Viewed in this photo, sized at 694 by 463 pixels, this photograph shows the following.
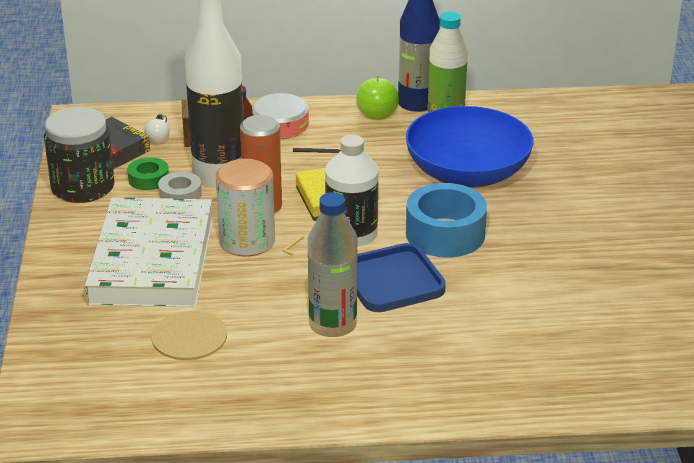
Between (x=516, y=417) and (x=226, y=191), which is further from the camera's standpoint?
(x=226, y=191)

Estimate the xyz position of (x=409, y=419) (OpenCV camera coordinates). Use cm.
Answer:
(7.1, 21.4, 165.6)

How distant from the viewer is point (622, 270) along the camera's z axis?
189.4 centimetres

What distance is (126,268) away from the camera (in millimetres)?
1844

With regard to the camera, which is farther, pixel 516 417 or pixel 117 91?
pixel 117 91

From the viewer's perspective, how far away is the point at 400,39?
2.18m

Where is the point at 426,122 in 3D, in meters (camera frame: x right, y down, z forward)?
(0.115, -0.158, 2.120)

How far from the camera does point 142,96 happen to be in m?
2.60

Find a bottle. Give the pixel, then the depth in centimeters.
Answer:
[447,65], 212.4 centimeters

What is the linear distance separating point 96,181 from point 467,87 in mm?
866

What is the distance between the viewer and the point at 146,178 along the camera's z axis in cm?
204.0

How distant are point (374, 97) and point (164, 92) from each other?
56.5 cm

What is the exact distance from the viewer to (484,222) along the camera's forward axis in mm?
1925

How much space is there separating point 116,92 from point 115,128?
1.542 ft

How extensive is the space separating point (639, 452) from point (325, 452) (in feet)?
3.80

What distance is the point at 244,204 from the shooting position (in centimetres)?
186.6

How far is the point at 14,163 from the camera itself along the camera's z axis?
344.2 cm

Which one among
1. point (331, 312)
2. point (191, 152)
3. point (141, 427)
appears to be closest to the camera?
point (141, 427)
